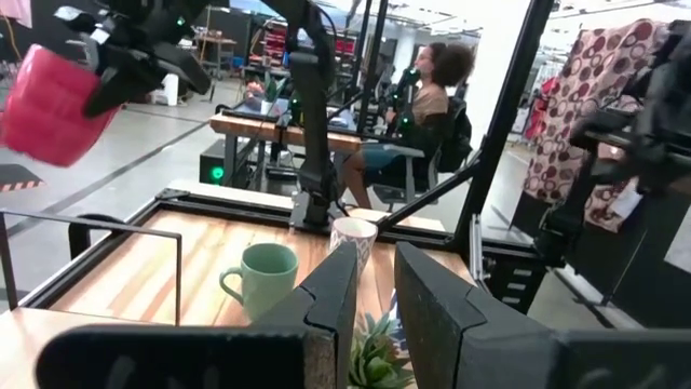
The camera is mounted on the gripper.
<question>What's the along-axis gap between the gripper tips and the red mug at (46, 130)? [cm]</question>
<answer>Looks like 25.0 centimeters.</answer>
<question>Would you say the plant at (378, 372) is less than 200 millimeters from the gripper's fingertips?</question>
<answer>Nope.</answer>
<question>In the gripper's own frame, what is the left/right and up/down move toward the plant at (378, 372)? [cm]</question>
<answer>Go 2.2 centimeters right and 25.0 centimeters down.</answer>
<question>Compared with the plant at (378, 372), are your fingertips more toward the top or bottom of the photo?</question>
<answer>The fingertips are closer to the top edge than the plant at (378, 372).</answer>
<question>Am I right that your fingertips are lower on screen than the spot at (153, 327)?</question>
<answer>Nope.</answer>
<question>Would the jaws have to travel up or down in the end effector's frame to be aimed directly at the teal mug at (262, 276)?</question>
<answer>The gripper should go down.</answer>
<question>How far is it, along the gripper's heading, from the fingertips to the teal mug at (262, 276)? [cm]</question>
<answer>Something like 33.6 centimeters.</answer>
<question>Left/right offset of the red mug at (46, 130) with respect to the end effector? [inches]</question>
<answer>Just about 12.3 inches left.</answer>
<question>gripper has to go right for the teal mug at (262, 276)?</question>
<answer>Nope.</answer>
